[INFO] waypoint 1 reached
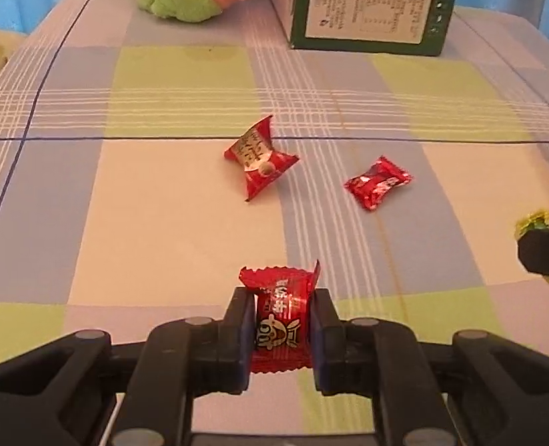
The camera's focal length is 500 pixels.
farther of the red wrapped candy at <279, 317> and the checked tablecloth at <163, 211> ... the checked tablecloth
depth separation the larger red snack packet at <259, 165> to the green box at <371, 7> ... 0.164m
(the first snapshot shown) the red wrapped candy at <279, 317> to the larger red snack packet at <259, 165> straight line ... 0.246m
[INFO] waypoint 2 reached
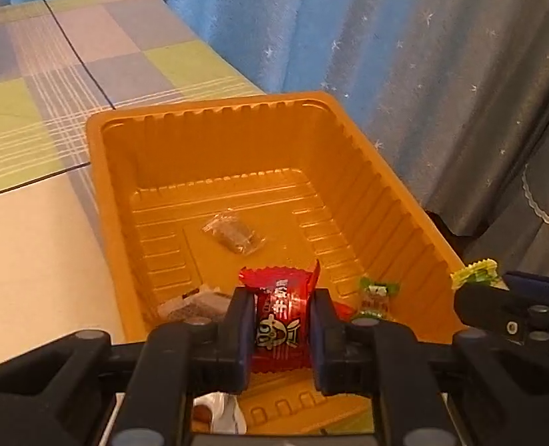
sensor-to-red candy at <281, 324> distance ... 0.141m
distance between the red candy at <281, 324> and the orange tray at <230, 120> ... 0.290m
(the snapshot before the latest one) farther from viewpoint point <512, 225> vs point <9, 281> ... point <512, 225>
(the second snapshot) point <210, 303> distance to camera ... 0.308m
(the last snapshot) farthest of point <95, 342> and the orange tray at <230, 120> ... the orange tray at <230, 120>
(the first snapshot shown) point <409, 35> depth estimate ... 0.573m
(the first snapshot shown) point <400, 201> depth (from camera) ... 0.405m
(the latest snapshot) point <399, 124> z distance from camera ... 1.182m
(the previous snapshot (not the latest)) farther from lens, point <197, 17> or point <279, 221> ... point <197, 17>
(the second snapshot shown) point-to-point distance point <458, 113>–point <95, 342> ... 1.131m
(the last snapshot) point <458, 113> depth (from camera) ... 1.088m
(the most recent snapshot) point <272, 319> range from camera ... 0.141m
